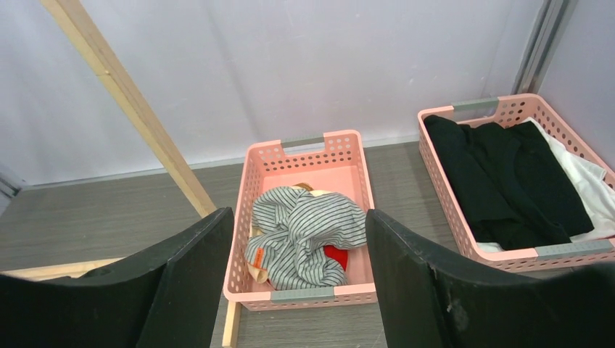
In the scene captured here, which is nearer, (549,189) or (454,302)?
(454,302)

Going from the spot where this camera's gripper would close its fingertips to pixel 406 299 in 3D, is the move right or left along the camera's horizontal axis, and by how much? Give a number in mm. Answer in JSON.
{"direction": "right", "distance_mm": 33}

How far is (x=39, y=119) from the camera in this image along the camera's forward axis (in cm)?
65.2

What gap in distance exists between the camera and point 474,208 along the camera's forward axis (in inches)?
15.62

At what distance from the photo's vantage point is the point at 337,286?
39.6cm

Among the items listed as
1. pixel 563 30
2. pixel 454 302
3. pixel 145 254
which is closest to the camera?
pixel 454 302

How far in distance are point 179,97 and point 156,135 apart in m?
0.327

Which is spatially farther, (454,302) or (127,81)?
(127,81)

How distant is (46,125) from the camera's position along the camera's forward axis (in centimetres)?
66.2

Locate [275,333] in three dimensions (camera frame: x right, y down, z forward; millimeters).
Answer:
(-40, 219, 438)

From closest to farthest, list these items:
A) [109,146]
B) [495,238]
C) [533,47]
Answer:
[495,238] < [533,47] < [109,146]

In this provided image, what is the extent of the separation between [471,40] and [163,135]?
500mm

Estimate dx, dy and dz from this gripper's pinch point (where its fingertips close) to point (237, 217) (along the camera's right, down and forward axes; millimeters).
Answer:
(-99, 42, 333)

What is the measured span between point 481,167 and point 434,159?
72mm

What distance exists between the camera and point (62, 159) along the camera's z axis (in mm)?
736

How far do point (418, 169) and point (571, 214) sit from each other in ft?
0.768

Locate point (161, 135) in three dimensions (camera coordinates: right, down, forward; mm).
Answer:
(-147, -44, 323)

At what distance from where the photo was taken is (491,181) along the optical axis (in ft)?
1.379

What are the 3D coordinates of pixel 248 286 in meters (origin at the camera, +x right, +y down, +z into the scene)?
(-0.084, 0.164, 0.474)

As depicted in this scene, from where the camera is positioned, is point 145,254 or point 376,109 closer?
point 145,254

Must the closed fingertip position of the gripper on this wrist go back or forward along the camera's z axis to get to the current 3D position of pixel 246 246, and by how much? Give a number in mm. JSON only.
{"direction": "forward", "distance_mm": 307}

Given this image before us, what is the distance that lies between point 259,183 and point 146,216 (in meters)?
0.248

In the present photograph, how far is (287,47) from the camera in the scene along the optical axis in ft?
1.745

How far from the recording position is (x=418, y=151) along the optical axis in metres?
0.612

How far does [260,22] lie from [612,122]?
516 mm

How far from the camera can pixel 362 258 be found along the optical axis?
1.594 feet

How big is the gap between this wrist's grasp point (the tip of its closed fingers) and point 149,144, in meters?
0.235
